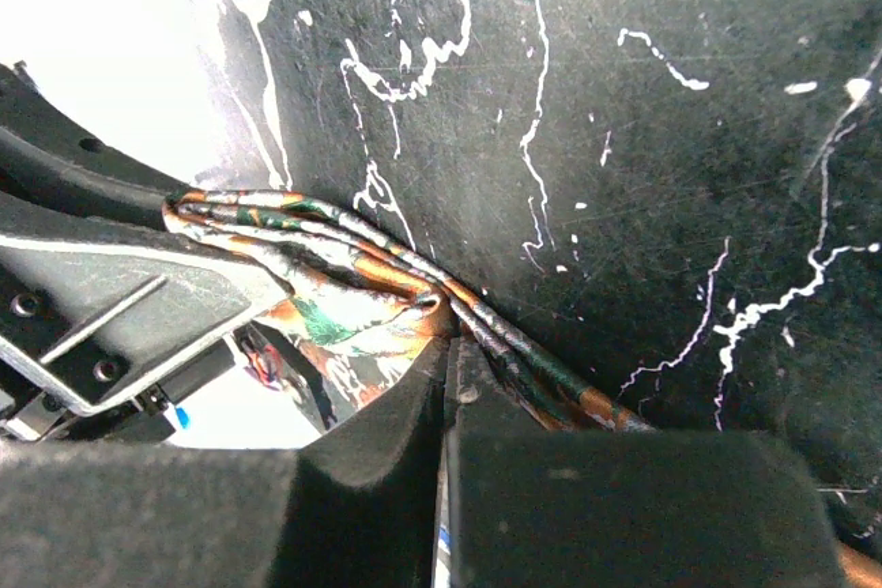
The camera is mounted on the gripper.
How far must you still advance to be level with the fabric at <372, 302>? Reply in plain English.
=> The along-axis distance from the fingertips to the fabric at <372, 302> works out to 7 millimeters.
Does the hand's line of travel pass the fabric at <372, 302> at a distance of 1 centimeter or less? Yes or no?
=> No
